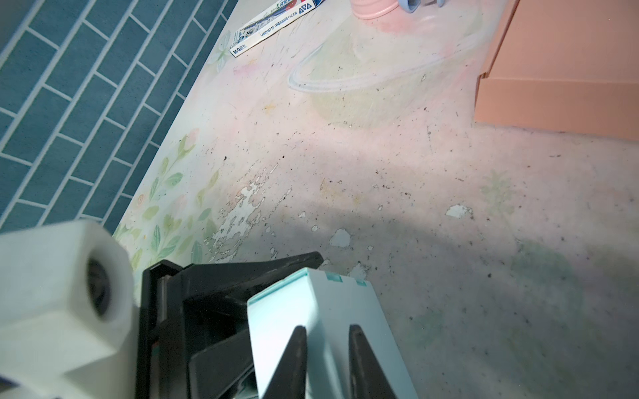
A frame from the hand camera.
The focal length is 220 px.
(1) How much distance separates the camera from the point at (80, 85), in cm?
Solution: About 41.8 cm.
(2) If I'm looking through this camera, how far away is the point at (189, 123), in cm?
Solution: About 45.6 cm.
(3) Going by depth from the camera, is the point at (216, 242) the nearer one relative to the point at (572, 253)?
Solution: No.
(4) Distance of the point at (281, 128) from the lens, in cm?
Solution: About 31.2 cm.
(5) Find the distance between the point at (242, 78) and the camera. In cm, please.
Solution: About 41.0 cm.
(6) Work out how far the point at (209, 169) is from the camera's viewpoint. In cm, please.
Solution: About 36.8 cm.
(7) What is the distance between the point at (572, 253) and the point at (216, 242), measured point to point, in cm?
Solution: About 34.5 cm.
